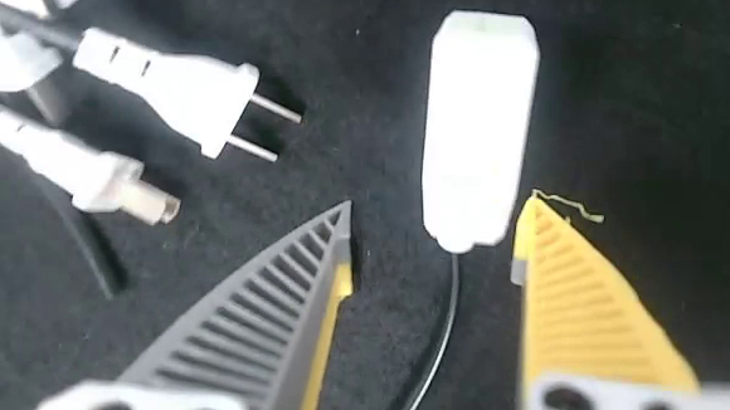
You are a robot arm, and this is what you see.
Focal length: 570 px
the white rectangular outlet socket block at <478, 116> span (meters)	0.056
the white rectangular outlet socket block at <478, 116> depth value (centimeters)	12.4
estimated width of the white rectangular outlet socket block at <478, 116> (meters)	0.022
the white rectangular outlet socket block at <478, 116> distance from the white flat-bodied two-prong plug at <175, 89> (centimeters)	7.1
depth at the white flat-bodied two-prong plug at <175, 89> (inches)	5.3
